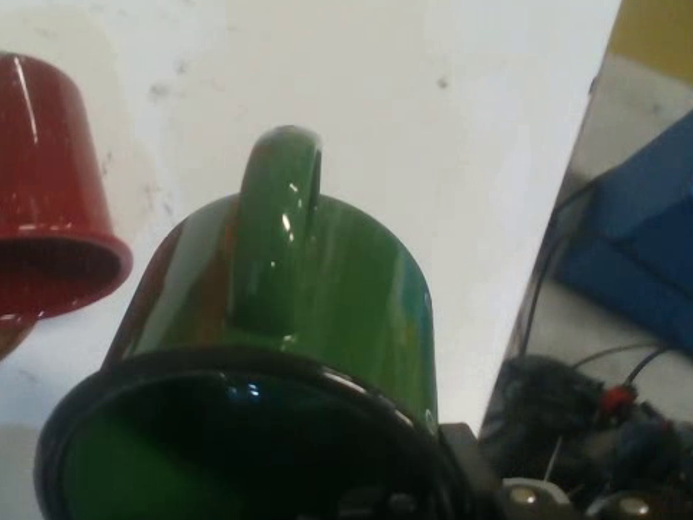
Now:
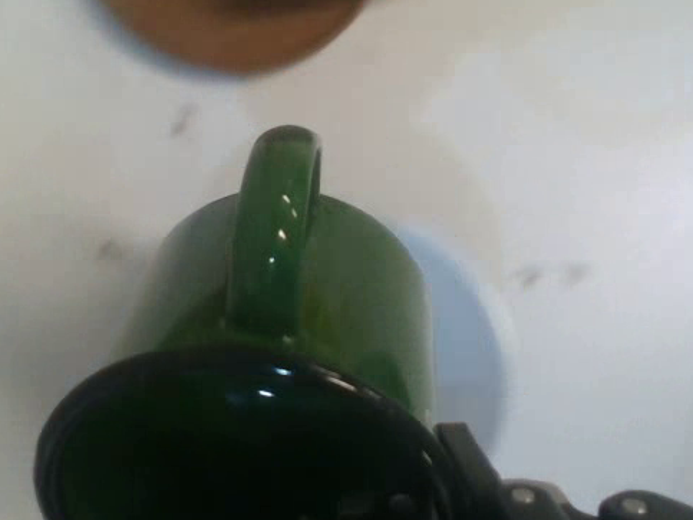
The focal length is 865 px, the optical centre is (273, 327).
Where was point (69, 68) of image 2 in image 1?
out of view
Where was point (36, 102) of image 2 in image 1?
out of view
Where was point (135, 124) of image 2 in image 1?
out of view
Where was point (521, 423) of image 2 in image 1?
out of view
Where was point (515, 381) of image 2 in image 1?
out of view
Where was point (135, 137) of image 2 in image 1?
out of view
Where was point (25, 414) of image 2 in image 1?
out of view
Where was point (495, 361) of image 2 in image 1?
out of view
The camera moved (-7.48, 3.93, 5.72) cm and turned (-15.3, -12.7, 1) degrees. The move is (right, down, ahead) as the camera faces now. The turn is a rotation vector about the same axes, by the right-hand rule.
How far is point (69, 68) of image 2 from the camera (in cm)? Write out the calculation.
In image 1: out of view, so can't triangulate
Depth ~ 40.5 cm
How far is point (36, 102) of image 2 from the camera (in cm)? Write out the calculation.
In image 1: out of view, so can't triangulate
Depth ~ 40.7 cm
